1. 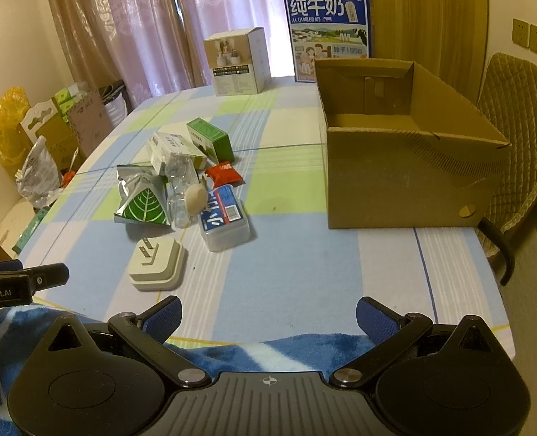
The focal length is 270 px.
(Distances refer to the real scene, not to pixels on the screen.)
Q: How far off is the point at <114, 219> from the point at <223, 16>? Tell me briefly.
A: It's about 1.517 m.
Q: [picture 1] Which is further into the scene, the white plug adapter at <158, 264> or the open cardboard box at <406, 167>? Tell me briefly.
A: My answer is the white plug adapter.
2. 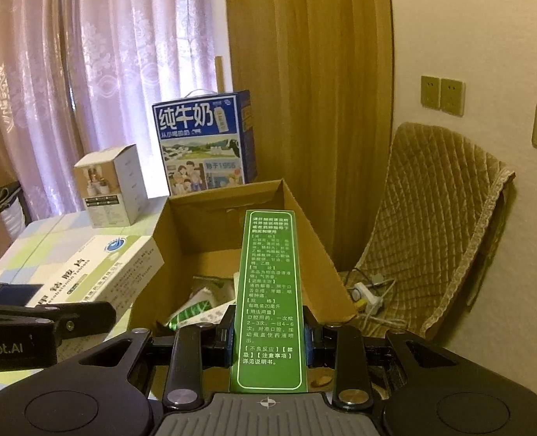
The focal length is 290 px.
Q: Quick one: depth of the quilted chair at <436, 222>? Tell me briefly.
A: I'd estimate 0.634 m.
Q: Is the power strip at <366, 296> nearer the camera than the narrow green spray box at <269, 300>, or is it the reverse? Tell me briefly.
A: Looks like the narrow green spray box.
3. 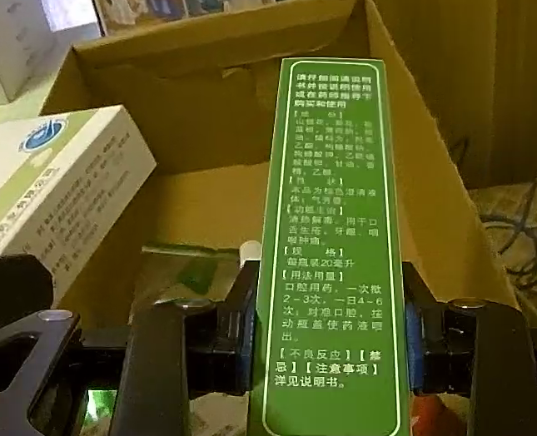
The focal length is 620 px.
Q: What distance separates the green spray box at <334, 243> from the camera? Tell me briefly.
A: Around 0.124 m.
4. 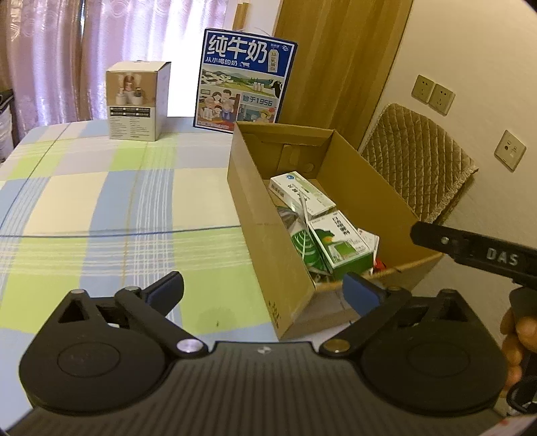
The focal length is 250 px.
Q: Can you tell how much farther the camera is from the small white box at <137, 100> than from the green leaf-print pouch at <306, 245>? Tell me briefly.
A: 0.154 m more distance.
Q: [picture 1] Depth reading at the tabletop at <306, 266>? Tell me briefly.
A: The camera is 0.286 m from the tabletop at <306, 266>.
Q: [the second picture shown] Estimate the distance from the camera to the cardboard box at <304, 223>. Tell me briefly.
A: The cardboard box at <304, 223> sits about 0.391 m away.
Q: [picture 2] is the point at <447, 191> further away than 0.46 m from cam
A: yes
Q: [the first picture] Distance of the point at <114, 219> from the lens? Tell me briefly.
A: About 0.325 m from the camera.
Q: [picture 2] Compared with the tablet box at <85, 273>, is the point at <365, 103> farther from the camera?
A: yes
